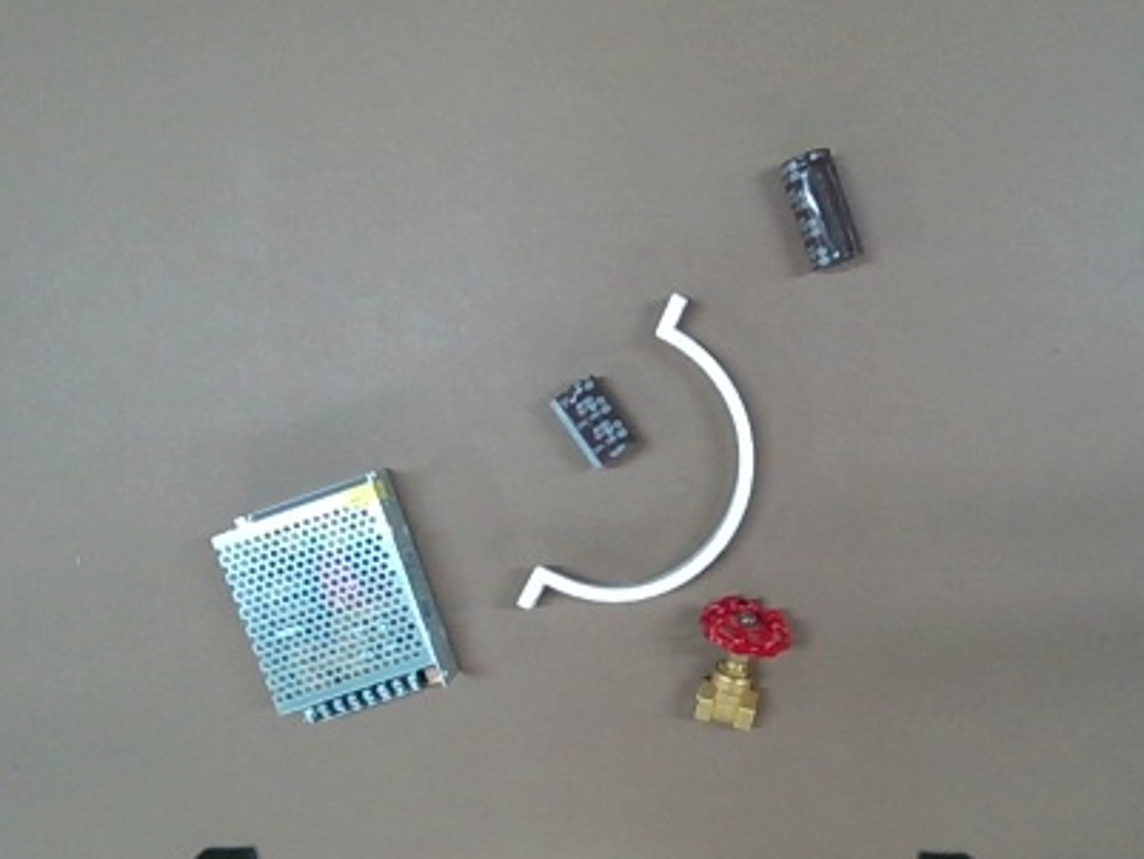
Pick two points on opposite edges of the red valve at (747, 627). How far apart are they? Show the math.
True size ≈ 4.9 cm
Edge pixels: (703, 627), (788, 627)
Size in the image = 788 − 703 = 85 px
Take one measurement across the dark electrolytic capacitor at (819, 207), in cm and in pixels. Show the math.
True size ≈ 6.4 cm
Edge pixels: (803, 156), (838, 267)
Size in the image = √((838 − 803)² + (267 − 156)²) = 116 px
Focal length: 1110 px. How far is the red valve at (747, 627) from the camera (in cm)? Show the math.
Depth = focal length × true size ÷ size in the image = 1110 × 4.9 ÷ 85 = 64.0 cm
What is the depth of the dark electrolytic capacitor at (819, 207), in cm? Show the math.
Depth = focal length × true size ÷ size in the image = 1110 × 6.4 ÷ 116 = 61.2 cm
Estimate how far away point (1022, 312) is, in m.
0.630
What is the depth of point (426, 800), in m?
0.673
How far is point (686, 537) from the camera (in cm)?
65.0
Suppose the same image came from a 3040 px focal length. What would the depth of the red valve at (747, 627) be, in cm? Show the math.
Depth = focal length × true size ÷ size in the image = 3040 × 4.9 ÷ 85 = 175.2 cm
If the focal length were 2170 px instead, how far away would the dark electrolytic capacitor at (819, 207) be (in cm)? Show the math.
Depth = focal length × true size ÷ size in the image = 2170 × 6.4 ÷ 116 = 119.7 cm
